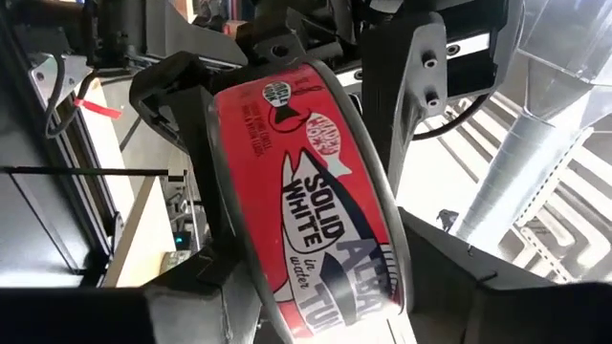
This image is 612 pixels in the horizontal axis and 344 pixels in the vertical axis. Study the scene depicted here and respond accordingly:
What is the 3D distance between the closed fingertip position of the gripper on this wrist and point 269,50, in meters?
0.088

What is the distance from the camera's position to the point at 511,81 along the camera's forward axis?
2.710 m

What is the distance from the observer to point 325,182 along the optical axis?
0.256 feet

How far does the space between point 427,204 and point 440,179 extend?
0.386 metres

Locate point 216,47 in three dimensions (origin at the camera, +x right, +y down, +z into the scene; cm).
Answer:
(-10.9, -15.0, 38.3)

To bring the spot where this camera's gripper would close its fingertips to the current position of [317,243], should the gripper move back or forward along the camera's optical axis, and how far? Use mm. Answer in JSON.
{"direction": "back", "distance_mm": 32}

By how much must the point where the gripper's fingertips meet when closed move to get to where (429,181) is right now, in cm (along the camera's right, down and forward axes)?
(143.6, 12.7, 348.4)

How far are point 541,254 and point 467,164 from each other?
112.4 centimetres

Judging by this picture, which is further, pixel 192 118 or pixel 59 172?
pixel 59 172

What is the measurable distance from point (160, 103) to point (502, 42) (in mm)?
156

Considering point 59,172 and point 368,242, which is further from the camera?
point 59,172

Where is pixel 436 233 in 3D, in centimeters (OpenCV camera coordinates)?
(3.5, 1.7, 8.2)

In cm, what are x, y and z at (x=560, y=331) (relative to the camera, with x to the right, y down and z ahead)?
(3.6, 2.3, 4.3)

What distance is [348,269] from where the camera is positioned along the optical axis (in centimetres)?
7.8

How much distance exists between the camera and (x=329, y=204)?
0.254 ft

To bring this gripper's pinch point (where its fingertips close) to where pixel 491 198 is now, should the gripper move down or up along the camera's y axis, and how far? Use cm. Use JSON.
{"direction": "down", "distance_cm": 24.8}

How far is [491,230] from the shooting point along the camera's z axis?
290.1 centimetres

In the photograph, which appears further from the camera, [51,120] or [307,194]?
[51,120]

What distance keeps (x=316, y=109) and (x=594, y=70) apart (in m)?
2.455

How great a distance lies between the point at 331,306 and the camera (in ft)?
0.264

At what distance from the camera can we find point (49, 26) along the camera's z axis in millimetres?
306

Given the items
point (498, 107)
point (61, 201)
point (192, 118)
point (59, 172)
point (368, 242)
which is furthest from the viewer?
point (498, 107)

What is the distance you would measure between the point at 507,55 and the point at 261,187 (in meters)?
0.127

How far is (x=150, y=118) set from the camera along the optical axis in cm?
16.7

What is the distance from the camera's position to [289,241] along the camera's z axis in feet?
0.252

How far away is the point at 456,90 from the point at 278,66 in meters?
0.087

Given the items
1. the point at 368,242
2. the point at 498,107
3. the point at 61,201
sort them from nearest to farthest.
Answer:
the point at 368,242
the point at 61,201
the point at 498,107
